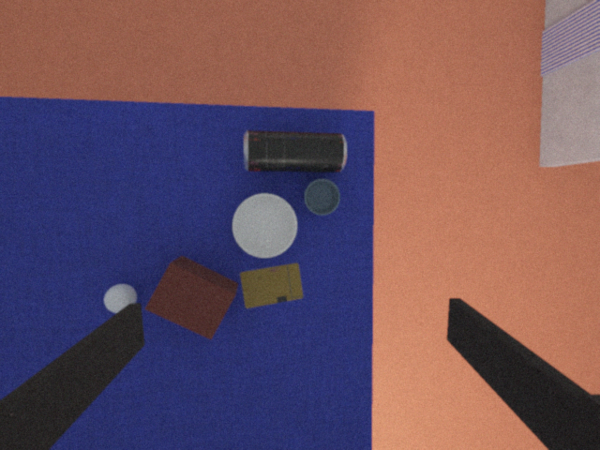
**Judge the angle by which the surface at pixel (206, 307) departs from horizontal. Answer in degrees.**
0°

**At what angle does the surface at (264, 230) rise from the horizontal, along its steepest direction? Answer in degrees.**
0°

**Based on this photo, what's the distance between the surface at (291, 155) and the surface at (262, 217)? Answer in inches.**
4 inches

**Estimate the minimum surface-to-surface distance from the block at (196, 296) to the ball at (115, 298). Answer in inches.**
1 inch

